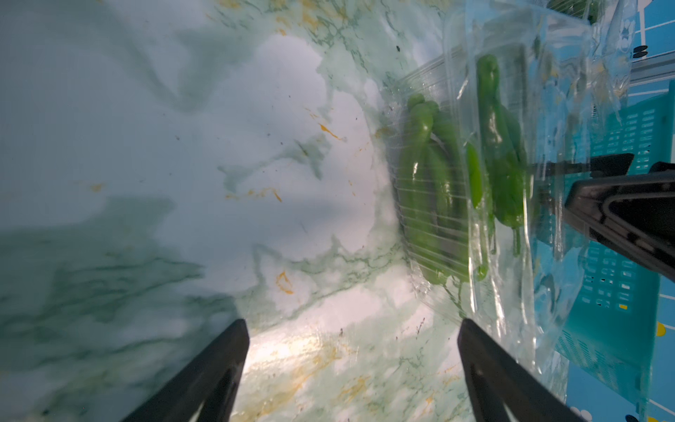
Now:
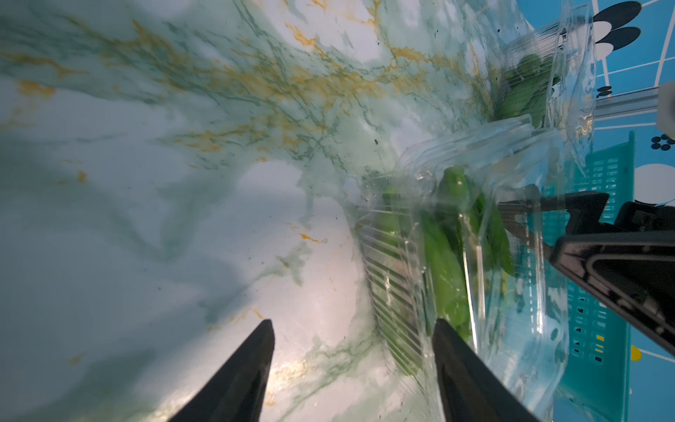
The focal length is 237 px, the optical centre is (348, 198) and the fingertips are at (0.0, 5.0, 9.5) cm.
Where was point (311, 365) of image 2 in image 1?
[329, 264]
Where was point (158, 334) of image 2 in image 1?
[175, 185]
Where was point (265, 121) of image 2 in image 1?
out of view
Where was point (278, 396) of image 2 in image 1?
[296, 286]
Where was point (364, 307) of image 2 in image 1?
[384, 220]
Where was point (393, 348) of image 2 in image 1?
[419, 257]
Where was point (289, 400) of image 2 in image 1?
[307, 294]
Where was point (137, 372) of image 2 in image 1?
[156, 219]
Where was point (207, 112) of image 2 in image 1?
out of view
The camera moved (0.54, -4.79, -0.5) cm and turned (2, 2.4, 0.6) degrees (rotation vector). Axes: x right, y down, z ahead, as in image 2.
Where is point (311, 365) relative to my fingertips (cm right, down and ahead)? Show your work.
In image 1: (329, 264)
Lens distortion: small
Corrected for the turn = (329, 264) rotated by (-2, -2.4, -0.6) degrees = (319, 274)
Parallax in y = 274 - 365 = -91 px
Pixels from centre = 274 - 198 = 76 px
Depth = (focal length × move down - pixels from centre × move ahead) / parallax = (237 × (-4.79) - 76 × (-0.5)) / (-91) = (-1135.23 - (-38)) / (-91) = -1097.23 / (-91) = 12.1 cm
Right of the camera ≈ -1.9 cm
Down from the camera ≈ 8.0 cm
From the fingertips = (right, down, depth) - fingertips = (-1.9, 8.0, 12.1) - (0.0, 5.0, 9.5) = (-1.9, 3.0, 2.6) cm
Would the fingertips close on that exact spot? no
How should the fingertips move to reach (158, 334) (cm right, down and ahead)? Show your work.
In image 1: (175, 185)
Lens distortion: small
Corrected for the turn = (175, 185) rotated by (-2, -2.4, -0.6) degrees = (159, 195)
Parallax in y = 195 - 334 = -139 px
Pixels from centre = 195 - 198 = -3 px
Depth = (focal length × move down - pixels from centre × move ahead) / parallax = (237 × (-4.79) - (-3) × (-0.5)) / (-139) = (-1135.23 - 1.5) / (-139) = -1136.73 / (-139) = 8.2 cm
Right of the camera ≈ -6.6 cm
Down from the camera ≈ 4.4 cm
From the fingertips = (right, down, depth) - fingertips = (-6.6, 4.4, 8.2) - (0.0, 5.0, 9.5) = (-6.6, -0.6, -1.3) cm
Would the fingertips close on that exact spot? no
